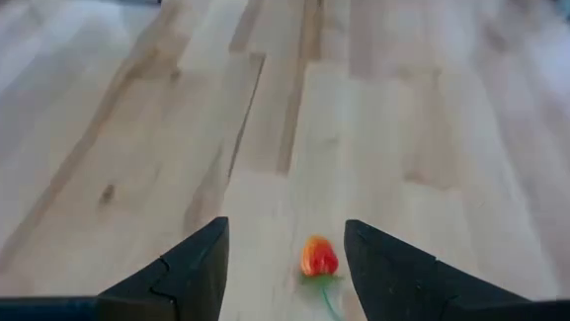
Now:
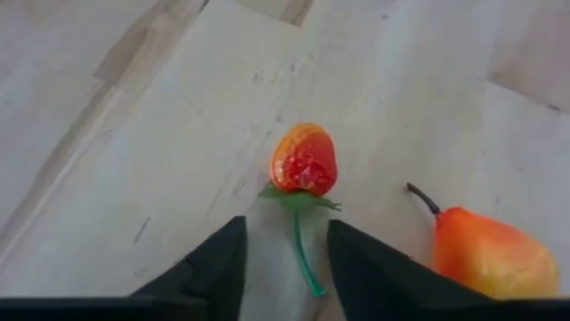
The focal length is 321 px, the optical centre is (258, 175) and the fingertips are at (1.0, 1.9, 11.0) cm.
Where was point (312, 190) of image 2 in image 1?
[328, 271]
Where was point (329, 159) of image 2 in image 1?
[331, 252]
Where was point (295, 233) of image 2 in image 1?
[325, 300]
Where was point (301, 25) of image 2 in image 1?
[288, 173]
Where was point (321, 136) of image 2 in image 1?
[323, 240]
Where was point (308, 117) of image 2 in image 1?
[311, 229]
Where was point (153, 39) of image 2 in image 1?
[207, 203]
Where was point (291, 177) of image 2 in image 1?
[315, 268]
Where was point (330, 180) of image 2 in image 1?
[335, 263]
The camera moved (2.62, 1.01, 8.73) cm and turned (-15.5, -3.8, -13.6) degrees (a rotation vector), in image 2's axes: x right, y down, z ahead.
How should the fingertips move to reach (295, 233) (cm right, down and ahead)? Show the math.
Match in image 1: (325, 300)
Lens distortion: small
With the camera's turn undone = (325, 300) rotated by (15.5, 3.8, 13.6) degrees = (322, 223)
Parallax in x = 322 - 295 = 27 px
Pixels from centre = 322 - 258 = 64 px
Depth = (focal length * move right - pixels from centre * move ahead) / parallax = (321 * 2.62 - 64 * 8.73) / 27 = (841.02 - 558.72) / 27 = 282.3 / 27 = 10.5 cm
Right of the camera = (x - centre x) * depth / focal length = (295 - 258) * 10.5 / 321 = 1.2 cm
Down from the camera = (y - centre y) * depth / focal length = (233 - 175) * 10.5 / 321 = 1.9 cm
Offset = (right, down, depth) - fingertips = (1.2, 1.9, 10.5) - (1.0, 1.9, 11.0) = (0.2, 0.0, -0.5) cm
Between the fingers? yes
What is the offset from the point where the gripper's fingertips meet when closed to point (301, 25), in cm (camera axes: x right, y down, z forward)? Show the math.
Match in image 1: (288, 173)
Lens distortion: small
With the camera's turn undone = (288, 173) rotated by (15.5, 3.8, 13.6) degrees = (321, 94)
Parallax in y = 94 - 25 = 69 px
Pixels from centre = 94 - 175 = -81 px
Depth = (focal length * move down - pixels from centre * move ahead) / parallax = (321 * 1.01 - (-81) * 8.73) / 69 = (324.21 - (-707.13)) / 69 = 1031.34 / 69 = 14.9 cm
Right of the camera = (x - centre x) * depth / focal length = (301 - 258) * 14.9 / 321 = 2.0 cm
Down from the camera = (y - centre y) * depth / focal length = (25 - 175) * 14.9 / 321 = -7.0 cm
Offset = (right, down, depth) - fingertips = (2.0, -7.0, 14.9) - (1.0, 1.9, 11.0) = (1.0, -8.9, 3.9) cm
Between the fingers? no
